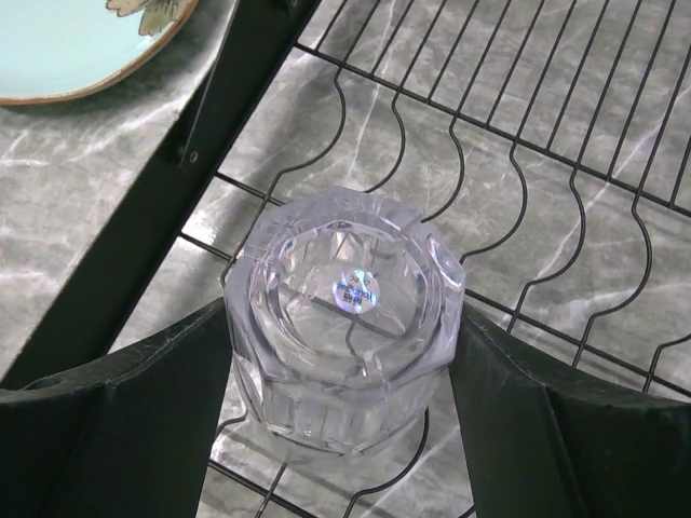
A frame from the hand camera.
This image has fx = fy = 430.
Question: Depth to the surface at (638, 297), please. Roughly is fine. Write numbers in words.
Answer: Two hundred thirty-seven millimetres.

Question: What's the distance to the surface at (165, 441) from the camera position? Roughly is fine. Write numbers in words.
Answer: Ninety-three millimetres.

Question: camera to the surface at (175, 219) distance pls
Roughly is fine. Write numbers in words.
Answer: Two hundred nine millimetres.

Question: Are the camera and the surface at (29, 44) more than 100 millimetres apart?
Answer: Yes.

Question: Could you estimate how far the surface at (477, 389) is from the camera? Roughly is fine. Write numbers in words.
Answer: One hundred seven millimetres.

Question: What's the depth to the surface at (252, 378)? Roughly is fine. Write numbers in words.
Answer: One hundred twenty-eight millimetres.

Question: Tell me how far it is between the surface at (29, 44) and the surface at (165, 441). Roughly is fine. Write numbers in words.
Answer: Two hundred ninety millimetres.

